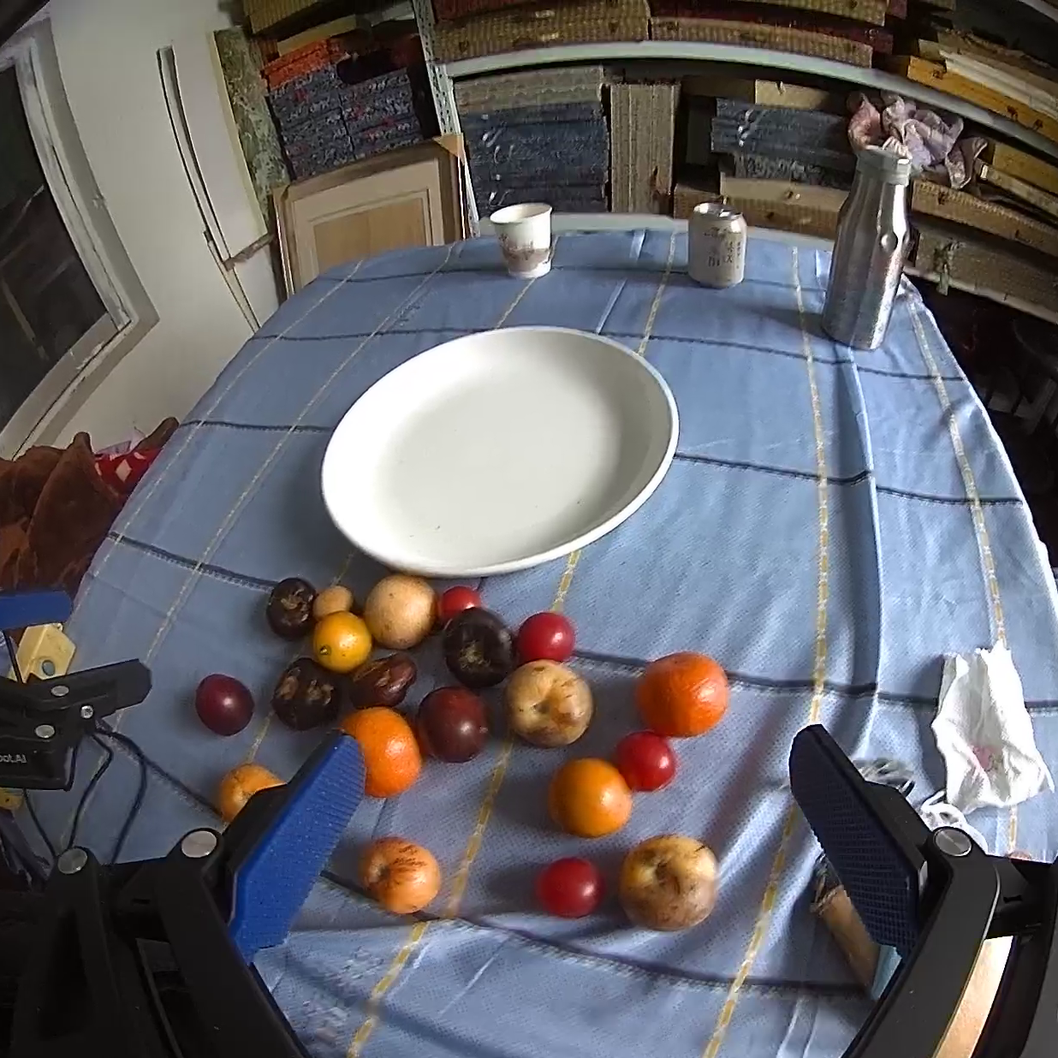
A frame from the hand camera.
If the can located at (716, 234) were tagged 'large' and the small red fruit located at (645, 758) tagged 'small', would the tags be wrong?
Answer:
no
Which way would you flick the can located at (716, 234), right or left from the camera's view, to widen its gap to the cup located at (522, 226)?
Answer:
right
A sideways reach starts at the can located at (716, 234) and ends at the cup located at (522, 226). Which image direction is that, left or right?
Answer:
left
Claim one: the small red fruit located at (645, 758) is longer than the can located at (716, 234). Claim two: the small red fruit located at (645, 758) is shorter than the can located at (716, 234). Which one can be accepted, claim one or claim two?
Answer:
claim two
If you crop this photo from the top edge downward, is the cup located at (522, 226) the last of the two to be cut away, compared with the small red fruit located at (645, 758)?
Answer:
no
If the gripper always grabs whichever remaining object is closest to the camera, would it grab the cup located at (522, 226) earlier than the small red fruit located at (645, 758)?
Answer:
no
